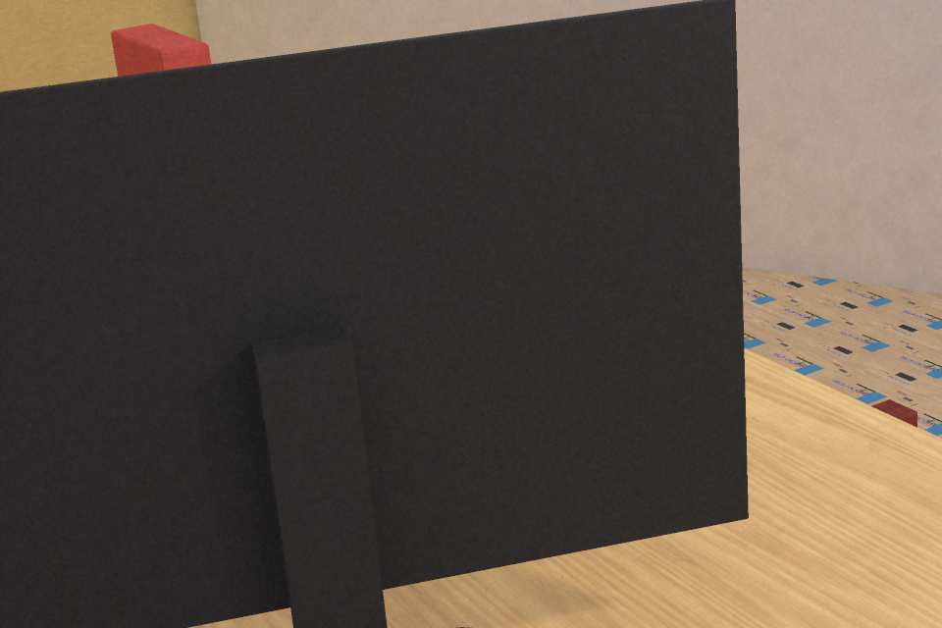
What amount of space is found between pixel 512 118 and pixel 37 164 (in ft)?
0.86

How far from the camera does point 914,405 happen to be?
11.064 feet

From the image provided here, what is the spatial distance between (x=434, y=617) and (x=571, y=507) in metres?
0.20

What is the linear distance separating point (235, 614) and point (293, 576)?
5.7cm

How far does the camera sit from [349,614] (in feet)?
3.10

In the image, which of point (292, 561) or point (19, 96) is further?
point (292, 561)

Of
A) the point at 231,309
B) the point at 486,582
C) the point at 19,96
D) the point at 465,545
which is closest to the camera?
the point at 19,96

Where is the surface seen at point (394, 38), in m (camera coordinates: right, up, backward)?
(-0.227, 0.820, -4.667)

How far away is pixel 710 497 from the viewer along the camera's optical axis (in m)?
1.01

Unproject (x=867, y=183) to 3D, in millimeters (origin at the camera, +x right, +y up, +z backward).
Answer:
(1006, 330, -3970)

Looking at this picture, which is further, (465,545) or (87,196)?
(465,545)

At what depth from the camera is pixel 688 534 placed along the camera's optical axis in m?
1.21

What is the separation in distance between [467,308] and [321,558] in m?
0.17

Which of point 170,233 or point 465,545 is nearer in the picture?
point 170,233

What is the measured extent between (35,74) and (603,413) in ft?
12.92

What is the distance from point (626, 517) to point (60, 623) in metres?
0.35

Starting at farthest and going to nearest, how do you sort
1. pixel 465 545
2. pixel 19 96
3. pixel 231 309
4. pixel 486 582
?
pixel 486 582 → pixel 465 545 → pixel 231 309 → pixel 19 96

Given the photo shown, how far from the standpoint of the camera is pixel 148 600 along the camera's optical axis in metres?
0.94

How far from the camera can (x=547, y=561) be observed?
3.905 ft

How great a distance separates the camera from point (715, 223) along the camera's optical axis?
94.2 cm

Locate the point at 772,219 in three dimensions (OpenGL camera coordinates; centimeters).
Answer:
(80.1, 25.1, -415.8)

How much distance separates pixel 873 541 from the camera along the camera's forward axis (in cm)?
117.7

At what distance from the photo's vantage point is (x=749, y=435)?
1.36m
